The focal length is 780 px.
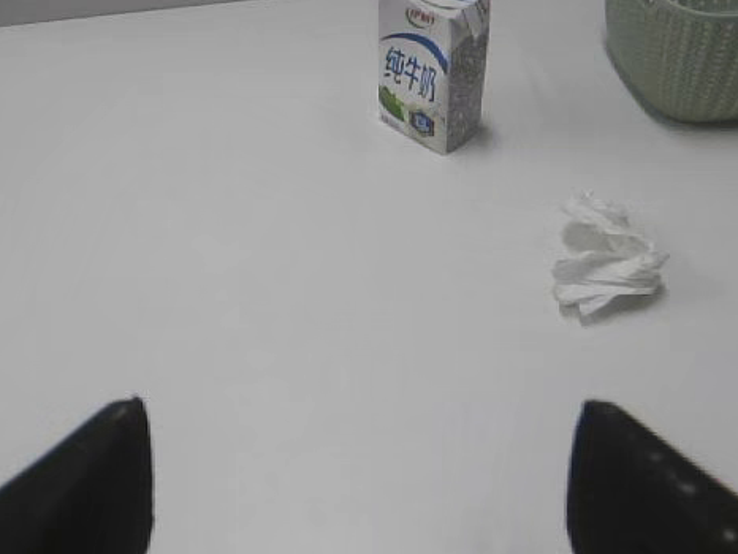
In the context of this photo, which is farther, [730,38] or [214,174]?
[214,174]

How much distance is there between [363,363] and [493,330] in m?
0.071

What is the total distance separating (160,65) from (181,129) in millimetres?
89

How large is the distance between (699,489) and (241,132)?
0.486 meters

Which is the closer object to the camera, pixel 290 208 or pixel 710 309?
pixel 710 309

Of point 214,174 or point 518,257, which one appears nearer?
point 518,257

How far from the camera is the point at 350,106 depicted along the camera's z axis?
21.91 inches

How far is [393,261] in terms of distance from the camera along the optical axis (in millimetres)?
453

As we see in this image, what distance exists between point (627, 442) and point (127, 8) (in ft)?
2.161

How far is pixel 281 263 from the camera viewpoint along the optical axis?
17.97 inches

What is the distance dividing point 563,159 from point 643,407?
18.7cm

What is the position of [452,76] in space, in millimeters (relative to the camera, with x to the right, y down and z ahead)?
(50, -121, 468)

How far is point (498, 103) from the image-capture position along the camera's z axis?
1.805ft

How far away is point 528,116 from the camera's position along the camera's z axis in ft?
1.767

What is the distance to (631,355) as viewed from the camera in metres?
0.401

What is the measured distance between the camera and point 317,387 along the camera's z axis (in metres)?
0.397

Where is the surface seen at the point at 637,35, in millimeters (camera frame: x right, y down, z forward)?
(174, -157, 510)

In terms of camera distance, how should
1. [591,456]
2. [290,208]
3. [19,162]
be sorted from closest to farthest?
1. [591,456]
2. [290,208]
3. [19,162]

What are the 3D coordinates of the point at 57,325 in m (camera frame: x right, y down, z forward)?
(-0.174, 0.027, 0.433)

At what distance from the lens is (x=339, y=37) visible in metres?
0.621

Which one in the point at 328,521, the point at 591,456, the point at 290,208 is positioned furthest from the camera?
the point at 290,208

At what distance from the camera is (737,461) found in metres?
0.360

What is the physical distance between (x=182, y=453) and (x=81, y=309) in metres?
0.118
